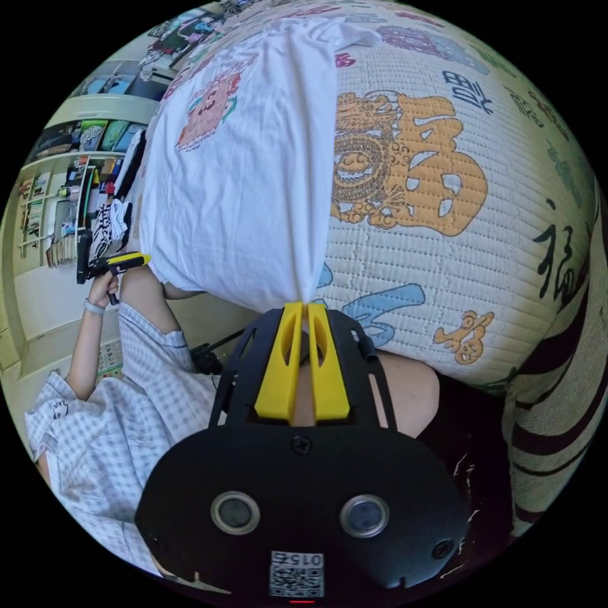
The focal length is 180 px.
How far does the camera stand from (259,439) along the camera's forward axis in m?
0.046

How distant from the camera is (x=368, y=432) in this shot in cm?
4.7

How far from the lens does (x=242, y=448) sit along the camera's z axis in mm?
43

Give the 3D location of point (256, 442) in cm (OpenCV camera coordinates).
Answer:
(-1.5, 4.1, 4.5)

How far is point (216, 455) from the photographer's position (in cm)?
3.9

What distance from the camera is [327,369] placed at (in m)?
0.075

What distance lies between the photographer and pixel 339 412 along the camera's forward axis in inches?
2.33

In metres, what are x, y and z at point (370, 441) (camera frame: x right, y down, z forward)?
(0.020, 0.042, 0.045)

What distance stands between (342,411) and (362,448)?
17mm

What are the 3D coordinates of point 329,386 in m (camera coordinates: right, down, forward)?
(0.009, 0.032, 0.068)

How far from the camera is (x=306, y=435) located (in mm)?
47

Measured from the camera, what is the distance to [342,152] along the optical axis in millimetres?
150

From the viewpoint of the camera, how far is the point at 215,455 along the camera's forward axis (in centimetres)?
3.9
